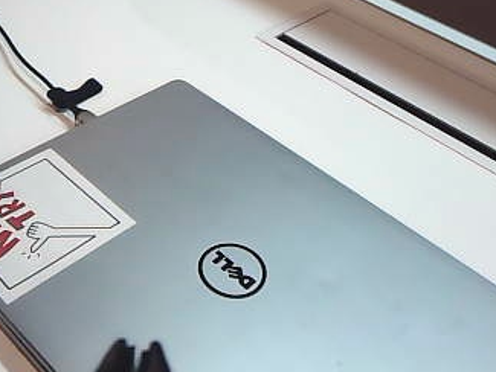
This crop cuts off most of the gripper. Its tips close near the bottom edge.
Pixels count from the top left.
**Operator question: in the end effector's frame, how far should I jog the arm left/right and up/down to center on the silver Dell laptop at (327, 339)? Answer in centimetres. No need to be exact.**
Aligning the claw with the silver Dell laptop at (327, 339) in the tool frame takes 7 centimeters to the right and 23 centimeters down.

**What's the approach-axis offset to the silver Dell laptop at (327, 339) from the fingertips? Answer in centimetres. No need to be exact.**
Only counting the approach direction, the silver Dell laptop at (327, 339) is forward of the fingertip plane by 19 centimeters.

